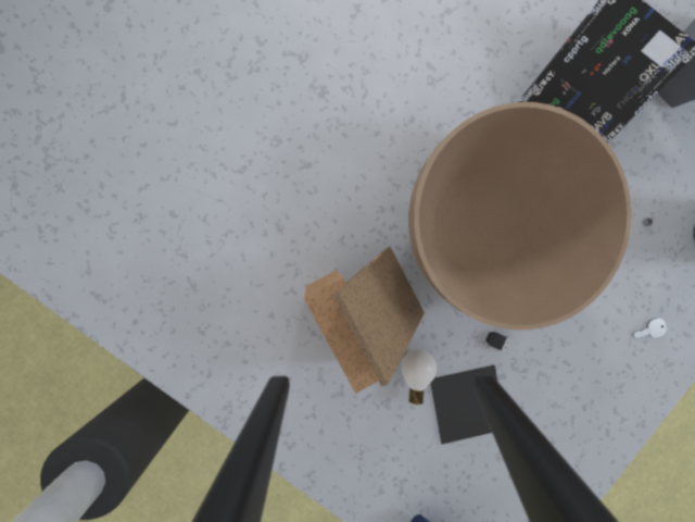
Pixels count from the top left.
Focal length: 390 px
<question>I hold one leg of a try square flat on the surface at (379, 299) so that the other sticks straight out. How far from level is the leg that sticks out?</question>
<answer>31°.</answer>
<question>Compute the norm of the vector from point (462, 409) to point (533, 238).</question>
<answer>21.5 centimetres.</answer>
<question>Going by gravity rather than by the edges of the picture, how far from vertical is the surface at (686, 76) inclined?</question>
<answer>0°.</answer>
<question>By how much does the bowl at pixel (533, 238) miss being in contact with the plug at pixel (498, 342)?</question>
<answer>4.7 centimetres.</answer>
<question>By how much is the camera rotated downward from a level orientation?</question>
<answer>84°.</answer>
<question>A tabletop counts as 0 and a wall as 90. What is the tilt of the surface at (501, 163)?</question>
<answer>45°.</answer>
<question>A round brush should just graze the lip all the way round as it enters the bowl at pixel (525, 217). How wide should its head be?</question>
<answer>19.7 centimetres.</answer>
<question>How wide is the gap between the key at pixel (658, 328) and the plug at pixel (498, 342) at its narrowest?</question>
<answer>15.5 centimetres.</answer>
